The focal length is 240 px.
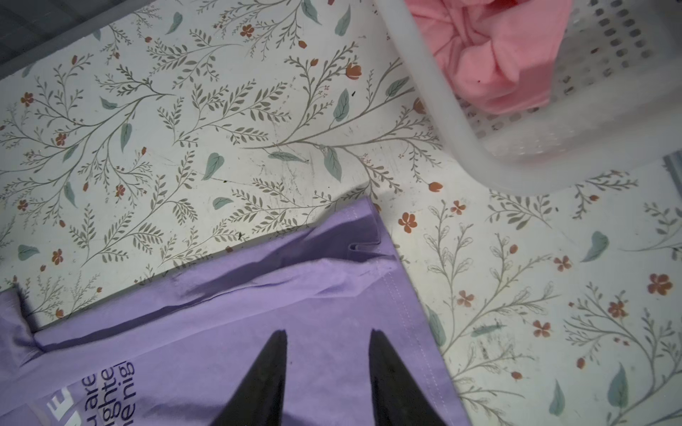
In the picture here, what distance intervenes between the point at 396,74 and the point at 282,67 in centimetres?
11.8

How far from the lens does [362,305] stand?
224 mm

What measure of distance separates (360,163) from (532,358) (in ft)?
0.705

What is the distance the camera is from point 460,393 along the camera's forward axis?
0.208 metres

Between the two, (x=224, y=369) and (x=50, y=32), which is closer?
(x=224, y=369)

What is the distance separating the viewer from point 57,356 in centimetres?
26.3

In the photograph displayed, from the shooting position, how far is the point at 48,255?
0.283m

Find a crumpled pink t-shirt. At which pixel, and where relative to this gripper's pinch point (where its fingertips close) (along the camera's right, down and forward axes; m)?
(498, 55), offset (0.130, -0.159, 0.088)

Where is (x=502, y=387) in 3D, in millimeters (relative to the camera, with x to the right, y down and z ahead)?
(147, 143, 203)

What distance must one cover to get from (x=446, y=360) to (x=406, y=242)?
0.101 m

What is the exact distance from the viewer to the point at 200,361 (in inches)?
9.63

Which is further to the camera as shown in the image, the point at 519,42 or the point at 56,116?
the point at 56,116

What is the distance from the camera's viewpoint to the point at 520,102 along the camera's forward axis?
0.644ft

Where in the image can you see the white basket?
(425, 93)

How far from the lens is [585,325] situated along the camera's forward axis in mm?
196

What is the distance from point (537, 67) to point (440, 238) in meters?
0.146

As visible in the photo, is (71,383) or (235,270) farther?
(71,383)

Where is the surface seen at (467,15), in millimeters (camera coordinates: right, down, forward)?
(114, -149, 197)

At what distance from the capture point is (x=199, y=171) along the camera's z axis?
0.260 meters
